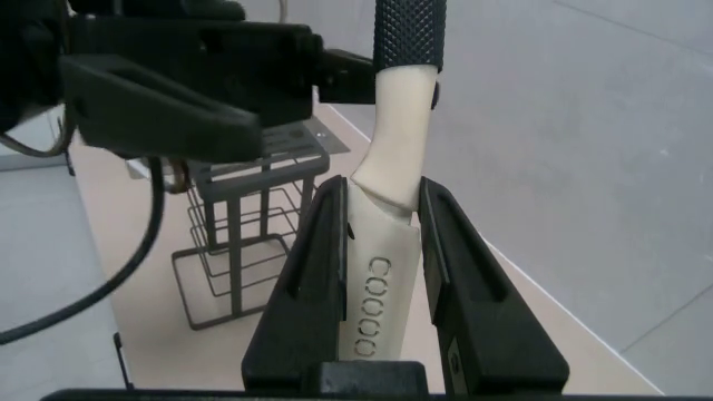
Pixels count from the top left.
[request] Find the depth of the blade seen at (380, 292). Answer in m. Use a full sentence.
[reply] In this image, the depth of the blade seen at (380, 292) is roughly 0.119 metres.
[request] Distance of the surface at (298, 84) relative to the surface at (548, 176) in m? Use a full sentence.
[reply] The real-world distance between the surface at (548, 176) and the surface at (298, 84) is approximately 0.499 metres.
[request] How far into the scene is the surface at (392, 265), counting from the camera in m? Use a full sentence.
[reply] The surface at (392, 265) has a depth from the camera of 0.118 metres.
[request] If I'm looking through this camera, how far away is the surface at (225, 359) in m? Use a full sentence.
[reply] From the lens, the surface at (225, 359) is about 0.407 metres away.
[request] Between the surface at (548, 176) and the surface at (457, 270), what's closest to the camera? Use a full sentence.
[reply] Looking at the surface at (548, 176) and the surface at (457, 270), the camera sits closer to the surface at (457, 270).
[request] How far off is the surface at (298, 84) from whoever took this picture in m? Tell me briefly.
[reply] The surface at (298, 84) sits 0.180 metres from the camera.
[request] Tell me the distance between the camera and the surface at (661, 111). Answer in m. Use a full sentence.
[reply] The surface at (661, 111) lies at roughly 0.440 metres from the camera.
[request] depth of the surface at (384, 202)
Answer in m. Use a full sentence.
[reply] The surface at (384, 202) appears at a camera distance of 0.118 metres.
